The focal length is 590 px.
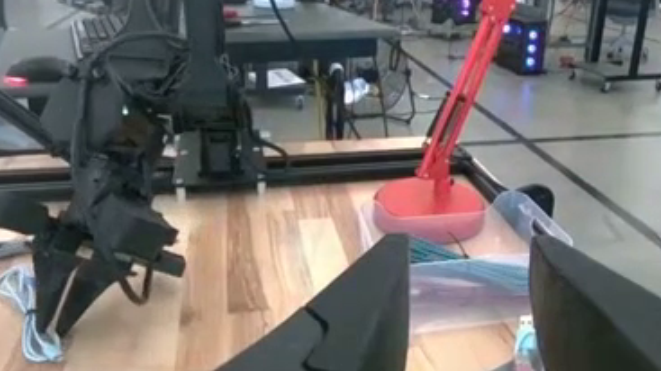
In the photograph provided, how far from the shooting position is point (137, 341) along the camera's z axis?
54.6cm

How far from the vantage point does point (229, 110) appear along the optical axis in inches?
31.11

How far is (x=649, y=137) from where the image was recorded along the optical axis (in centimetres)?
358.5

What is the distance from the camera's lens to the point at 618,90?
454.7 cm

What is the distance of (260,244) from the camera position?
698 mm

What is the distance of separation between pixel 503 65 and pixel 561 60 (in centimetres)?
61.3

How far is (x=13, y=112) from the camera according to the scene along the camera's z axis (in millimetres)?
747

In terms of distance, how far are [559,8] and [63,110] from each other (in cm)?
578.6

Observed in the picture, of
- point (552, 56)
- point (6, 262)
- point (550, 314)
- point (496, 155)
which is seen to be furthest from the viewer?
point (552, 56)

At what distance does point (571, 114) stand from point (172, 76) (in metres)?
3.92

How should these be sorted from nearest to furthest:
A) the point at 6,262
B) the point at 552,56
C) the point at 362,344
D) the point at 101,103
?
the point at 362,344
the point at 101,103
the point at 6,262
the point at 552,56

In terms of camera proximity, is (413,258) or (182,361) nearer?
(182,361)

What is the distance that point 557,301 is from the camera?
8.6 cm

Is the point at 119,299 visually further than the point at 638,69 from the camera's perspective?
No

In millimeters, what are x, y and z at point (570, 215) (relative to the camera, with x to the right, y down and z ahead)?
(1141, 144, 2666)

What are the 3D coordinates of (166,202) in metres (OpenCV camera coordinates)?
(-0.208, 0.021, 0.796)

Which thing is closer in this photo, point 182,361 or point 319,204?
point 182,361

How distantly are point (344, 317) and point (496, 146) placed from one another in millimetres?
3546

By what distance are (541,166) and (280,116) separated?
1.64 m

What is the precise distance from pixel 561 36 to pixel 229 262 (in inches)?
216.46

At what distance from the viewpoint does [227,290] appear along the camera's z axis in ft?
2.01

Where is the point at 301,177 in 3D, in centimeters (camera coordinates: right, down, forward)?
(-3.8, -1.2, 84.9)

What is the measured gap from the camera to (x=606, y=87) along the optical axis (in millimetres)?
4646
